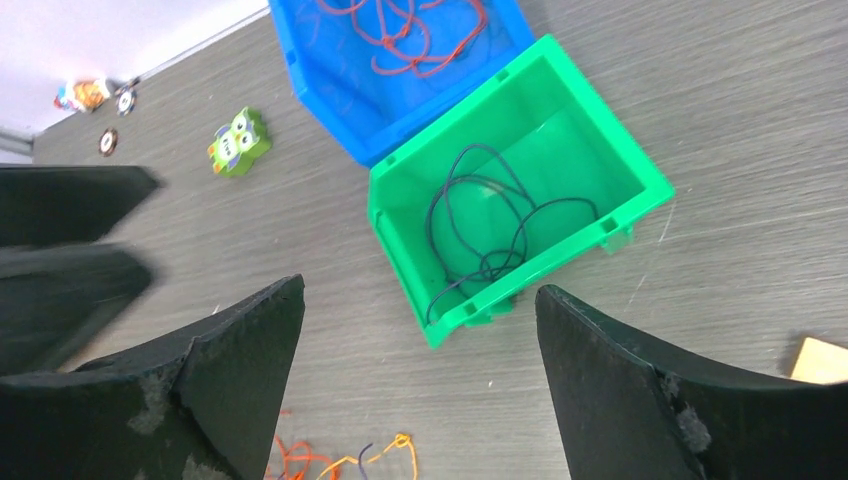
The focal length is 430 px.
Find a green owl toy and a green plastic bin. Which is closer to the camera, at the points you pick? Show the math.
Green owl toy: pixel (242, 142), depth ~ 44.9 cm
Green plastic bin: pixel (537, 114), depth ~ 31.0 cm
Comparison: 31.0 < 44.9
Closer to the camera: green plastic bin
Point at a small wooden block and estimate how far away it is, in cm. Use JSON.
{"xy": [820, 369], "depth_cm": 23.0}
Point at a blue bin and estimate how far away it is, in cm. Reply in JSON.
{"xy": [372, 107], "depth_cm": 37.3}
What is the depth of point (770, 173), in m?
0.26
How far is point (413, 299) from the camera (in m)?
0.31
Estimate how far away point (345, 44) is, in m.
0.38
